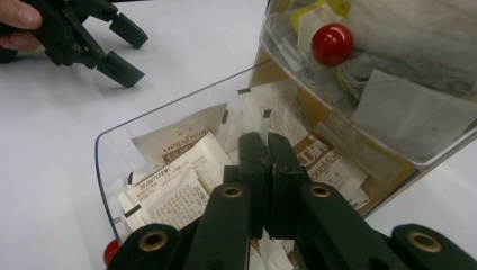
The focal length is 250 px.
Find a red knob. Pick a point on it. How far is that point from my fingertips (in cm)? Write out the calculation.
Where the fingertips would meet: at (257, 149), depth ≈ 11.2 cm
Red knob: at (331, 44), depth ≈ 9.8 cm
Ahead = object depth − fingertip depth = 9.8 − 11.2 = -1.4 cm
Right of the fingertips ≈ 2.9 cm
Down from the fingertips ≈ -4.3 cm
Distance = √(ahead² + right² + down²) = √((-1.4)² + 2.9² + (-4.3)²) = 5.4 cm
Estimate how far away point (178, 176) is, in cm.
13.8
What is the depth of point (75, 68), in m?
0.264
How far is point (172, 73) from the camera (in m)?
0.289
